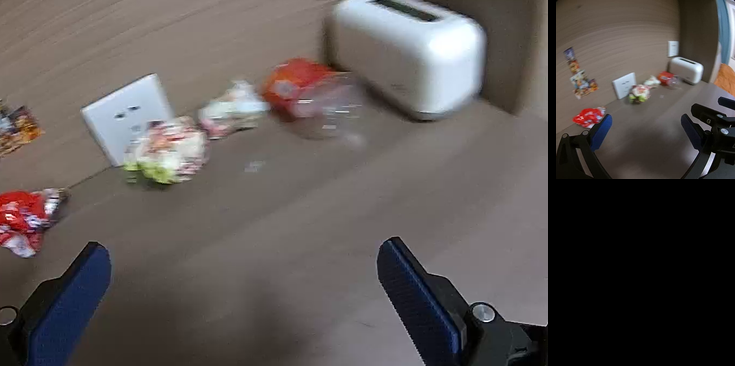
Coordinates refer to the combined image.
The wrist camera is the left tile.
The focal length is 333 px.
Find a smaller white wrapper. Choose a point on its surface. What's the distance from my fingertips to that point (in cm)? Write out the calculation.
Where the fingertips would meet: at (246, 246), depth ≈ 12.9 cm
Smaller white wrapper: at (231, 112), depth ≈ 34.5 cm
Ahead = object depth - fingertip depth = 34.5 - 12.9 = 21.6 cm
Right of the fingertips ≈ -1.4 cm
Down from the fingertips ≈ -8.0 cm
Distance = √(ahead² + right² + down²) = √(21.6² + (-1.4)² + (-8.0)²) = 23.1 cm
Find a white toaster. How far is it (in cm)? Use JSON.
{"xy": [407, 58], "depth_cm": 28.4}
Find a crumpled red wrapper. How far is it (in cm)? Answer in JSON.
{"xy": [17, 218], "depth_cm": 28.1}
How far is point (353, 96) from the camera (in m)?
0.323
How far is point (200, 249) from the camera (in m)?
0.270
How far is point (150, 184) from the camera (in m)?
0.342
